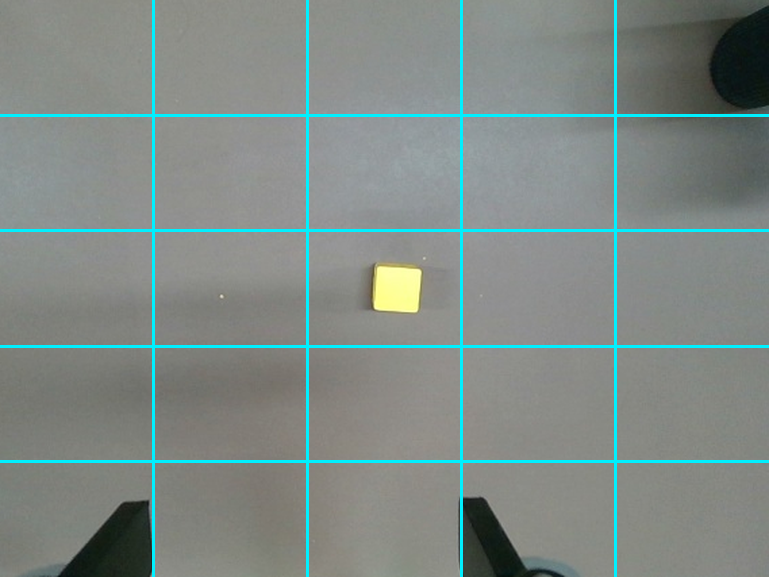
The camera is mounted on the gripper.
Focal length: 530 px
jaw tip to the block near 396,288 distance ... 44 centimeters
